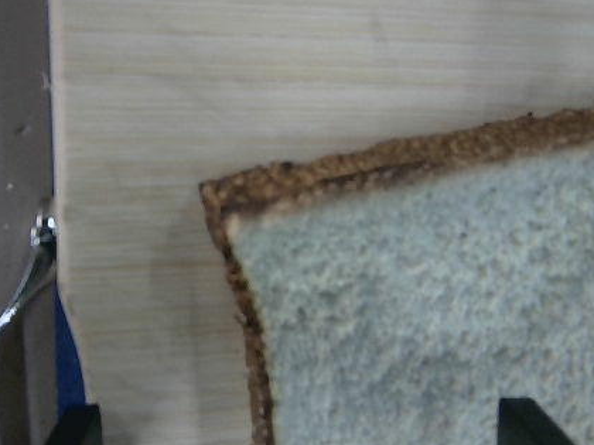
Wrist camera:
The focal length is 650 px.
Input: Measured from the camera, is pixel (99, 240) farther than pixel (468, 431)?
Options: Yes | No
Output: No
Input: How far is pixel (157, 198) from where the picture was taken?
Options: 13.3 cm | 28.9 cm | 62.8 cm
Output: 13.3 cm
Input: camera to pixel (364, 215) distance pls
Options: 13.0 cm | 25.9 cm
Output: 13.0 cm
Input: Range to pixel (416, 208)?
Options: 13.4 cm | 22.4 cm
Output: 13.4 cm
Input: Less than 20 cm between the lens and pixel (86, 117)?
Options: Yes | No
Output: Yes
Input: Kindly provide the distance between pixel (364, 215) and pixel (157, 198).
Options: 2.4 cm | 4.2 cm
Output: 4.2 cm
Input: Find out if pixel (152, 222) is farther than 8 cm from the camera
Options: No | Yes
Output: Yes
